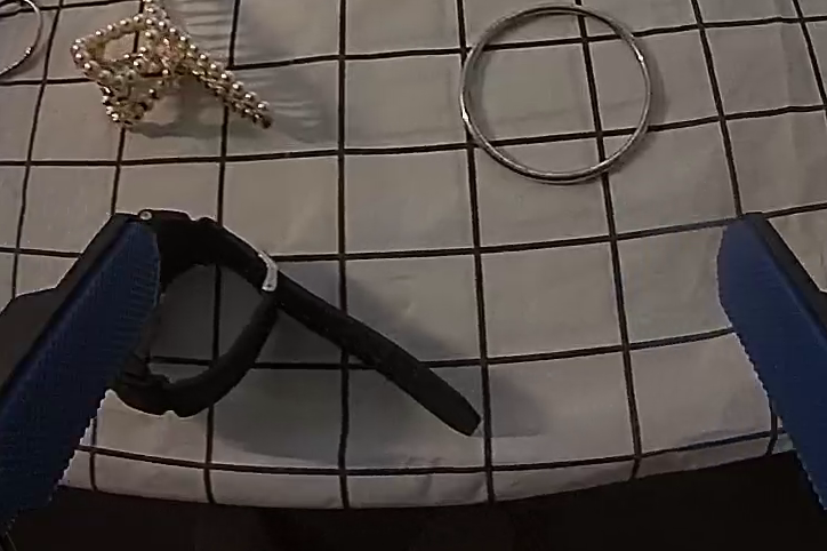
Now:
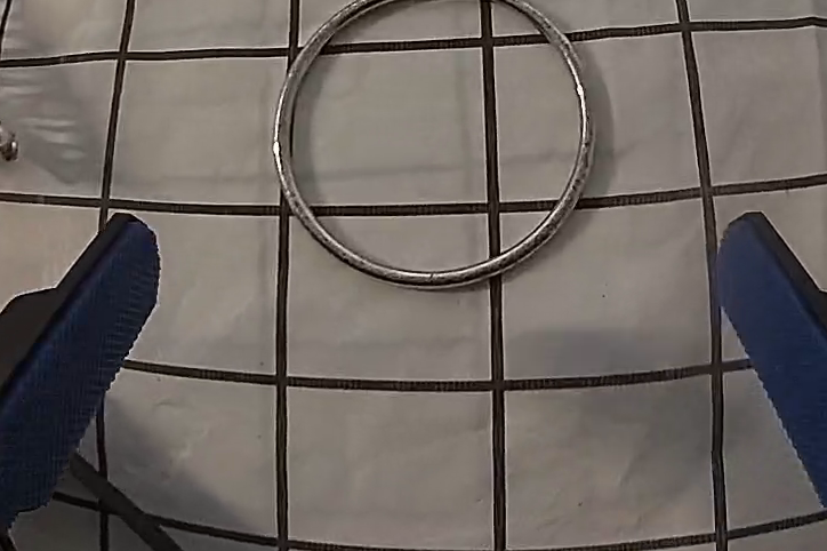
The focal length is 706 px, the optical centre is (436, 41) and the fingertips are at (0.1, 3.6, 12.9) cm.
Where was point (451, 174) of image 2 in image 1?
[572, 115]
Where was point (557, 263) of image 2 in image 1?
[639, 163]
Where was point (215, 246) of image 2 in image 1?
[423, 172]
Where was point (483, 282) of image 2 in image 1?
[597, 177]
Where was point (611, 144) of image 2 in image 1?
[664, 95]
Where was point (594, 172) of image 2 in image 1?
[655, 111]
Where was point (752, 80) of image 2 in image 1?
[743, 54]
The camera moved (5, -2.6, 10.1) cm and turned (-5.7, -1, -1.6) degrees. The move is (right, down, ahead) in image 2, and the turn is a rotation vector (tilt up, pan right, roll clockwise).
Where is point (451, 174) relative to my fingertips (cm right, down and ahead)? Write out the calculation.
Match in image 1: (572, 115)
Lens distortion: small
Corrected for the turn = (572, 115) rotated by (5.7, 1, 1.6) degrees = (583, 49)
Disparity in x = 583 - 451 = 132 px
Pixels from centre = 583 - 436 = 147 px
Depth = (focal length * move right - pixels from centre * move ahead) / disparity = (706 * 5 - 147 * 10.1) / 132 = (3530 - 1484.7) / 132 = 2045.3 / 132 = 15.5 cm
Right of the camera = (x - centre x) * depth / focal length = (451 - 436) * 15.5 / 706 = 0.3 cm
Down from the camera = (y - centre y) * depth / focal length = (174 - 41) * 15.5 / 706 = 2.9 cm
From the fingertips = (right, down, depth) - fingertips = (0.3, 2.9, 15.5) - (0.1, 3.6, 12.9) = (0.2, -0.7, 2.6) cm
Between the fingers? no
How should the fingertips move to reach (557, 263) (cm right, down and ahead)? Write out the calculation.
Match in image 1: (639, 163)
Lens distortion: small
Corrected for the turn = (639, 163) rotated by (5.7, 1, 1.6) degrees = (647, 98)
Disparity in y = 98 - 263 = -165 px
Pixels from centre = 98 - 41 = 57 px
Depth = (focal length * move down - pixels from centre * move ahead) / disparity = (706 * (-2.6) - 57 * 10.1) / (-165) = (-1835.6 - 575.7) / (-165) = -2411.3 / (-165) = 14.6 cm
Right of the camera: about 2.6 cm
Down from the camera: about 4.8 cm
From the fingertips = (right, down, depth) - fingertips = (2.6, 4.8, 14.6) - (0.1, 3.6, 12.9) = (2.5, 1.2, 1.7) cm
Between the fingers? maybe
